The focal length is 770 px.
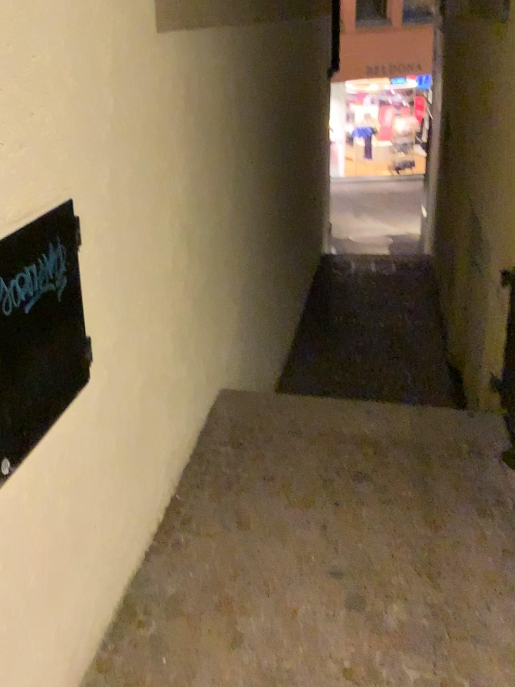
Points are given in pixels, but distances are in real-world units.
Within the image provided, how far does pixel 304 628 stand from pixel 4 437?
1.16 metres

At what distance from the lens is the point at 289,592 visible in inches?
98.2

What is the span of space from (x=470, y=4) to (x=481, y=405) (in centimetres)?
255

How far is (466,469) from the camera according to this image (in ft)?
10.2

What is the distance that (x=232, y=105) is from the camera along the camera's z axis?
3.98 m

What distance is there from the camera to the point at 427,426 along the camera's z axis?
3.44 metres

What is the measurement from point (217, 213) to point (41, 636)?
2.29 metres

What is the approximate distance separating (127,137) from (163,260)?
0.59 metres

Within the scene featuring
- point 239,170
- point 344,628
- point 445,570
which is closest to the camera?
point 344,628

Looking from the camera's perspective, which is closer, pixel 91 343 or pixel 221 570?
pixel 91 343

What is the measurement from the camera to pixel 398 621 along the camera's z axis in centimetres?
237

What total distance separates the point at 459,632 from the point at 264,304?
2833 mm

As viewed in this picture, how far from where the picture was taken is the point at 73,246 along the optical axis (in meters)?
1.94

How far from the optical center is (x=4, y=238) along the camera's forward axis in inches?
62.5

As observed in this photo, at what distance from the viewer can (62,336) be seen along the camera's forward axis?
6.32 ft

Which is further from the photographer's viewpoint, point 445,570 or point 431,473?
point 431,473

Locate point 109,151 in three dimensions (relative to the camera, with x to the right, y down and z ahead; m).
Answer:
(-0.42, -0.55, 2.15)

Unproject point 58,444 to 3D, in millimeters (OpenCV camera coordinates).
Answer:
(-510, 259, 1977)

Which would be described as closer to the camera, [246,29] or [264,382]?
[246,29]

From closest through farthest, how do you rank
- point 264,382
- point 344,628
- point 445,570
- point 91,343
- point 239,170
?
point 91,343, point 344,628, point 445,570, point 239,170, point 264,382

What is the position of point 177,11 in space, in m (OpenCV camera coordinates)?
(-0.30, -1.26, 2.84)

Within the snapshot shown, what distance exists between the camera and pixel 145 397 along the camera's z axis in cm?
264

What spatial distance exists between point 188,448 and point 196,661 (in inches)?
43.6
